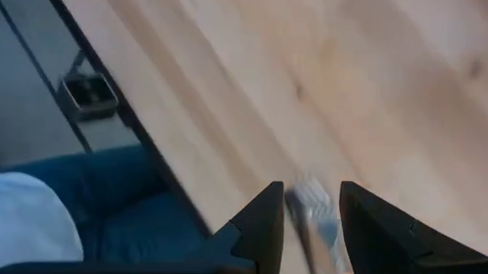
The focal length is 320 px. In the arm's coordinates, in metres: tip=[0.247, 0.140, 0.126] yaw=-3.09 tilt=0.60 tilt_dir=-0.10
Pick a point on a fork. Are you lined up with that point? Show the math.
Fork: at (314, 217)
Where the gripper would land if it went straight down: (412, 131)
Error right in the picture ≈ -0.069 m
Error up in the picture ≈ -0.085 m
Picture right, in the arm's axes = (cos(yaw), sin(yaw)) = (cos(-3.09), sin(-3.09)) = (-0.999, -0.052)
Picture up, in the arm's axes = (-sin(yaw), cos(yaw)) = (0.052, -0.999)
Move = error right × picture right + error up × picture up = -0.069 × (-0.999, -0.052) + (-0.085) × (0.052, -0.999) = (0.065, 0.089) m
Goal = tip + move = (0.247, 0.140) + (0.065, 0.089) = (0.312, 0.229) m
Distance to move = √(0.065² + 0.089²) = 0.110 m
Lined up (within 0.02 m)? 0.110 ≥ 0.02, so no
